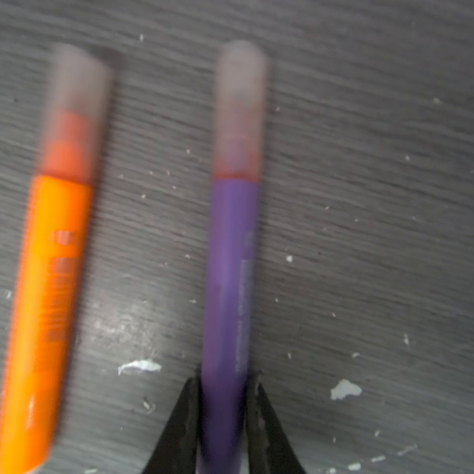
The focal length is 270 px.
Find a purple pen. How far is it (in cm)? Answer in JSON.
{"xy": [242, 61], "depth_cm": 8.8}
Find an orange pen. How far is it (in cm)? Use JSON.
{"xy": [81, 78], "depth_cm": 9.0}
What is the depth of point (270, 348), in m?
0.096
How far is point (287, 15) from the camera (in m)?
0.087
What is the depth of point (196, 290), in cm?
9.5
